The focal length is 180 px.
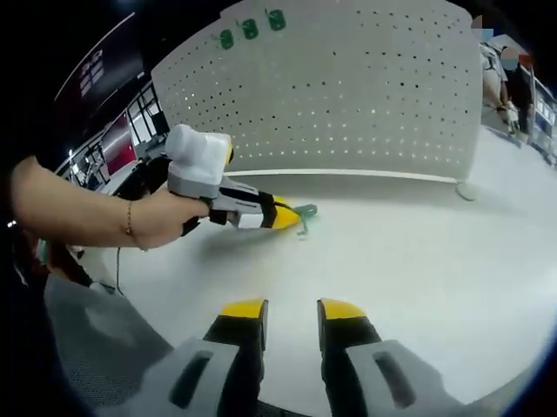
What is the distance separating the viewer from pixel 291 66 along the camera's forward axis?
0.232m

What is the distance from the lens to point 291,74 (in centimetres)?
24.3

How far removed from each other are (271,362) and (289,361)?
0.017 meters

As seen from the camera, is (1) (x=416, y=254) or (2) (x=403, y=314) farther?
(1) (x=416, y=254)

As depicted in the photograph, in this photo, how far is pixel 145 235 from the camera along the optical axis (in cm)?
14.5

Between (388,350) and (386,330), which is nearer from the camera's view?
(388,350)

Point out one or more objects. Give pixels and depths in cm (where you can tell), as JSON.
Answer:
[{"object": "white table", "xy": [418, 261], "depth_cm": 17.9}, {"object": "person", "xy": [505, 69]}]

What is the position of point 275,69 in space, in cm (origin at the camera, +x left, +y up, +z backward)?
(2.5, 24.6, -24.2)

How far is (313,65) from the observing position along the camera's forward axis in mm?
222

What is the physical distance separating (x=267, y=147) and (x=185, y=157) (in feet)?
0.765

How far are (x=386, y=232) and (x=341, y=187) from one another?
12.6 cm

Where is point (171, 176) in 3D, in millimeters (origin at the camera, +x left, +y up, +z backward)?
(125, 38, -161)

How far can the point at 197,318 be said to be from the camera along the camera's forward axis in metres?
0.182

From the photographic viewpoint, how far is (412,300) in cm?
14.9

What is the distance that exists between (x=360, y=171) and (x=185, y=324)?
38.4 cm

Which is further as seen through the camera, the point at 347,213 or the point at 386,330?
the point at 347,213

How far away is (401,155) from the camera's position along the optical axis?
28.0 centimetres

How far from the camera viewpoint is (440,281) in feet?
0.490
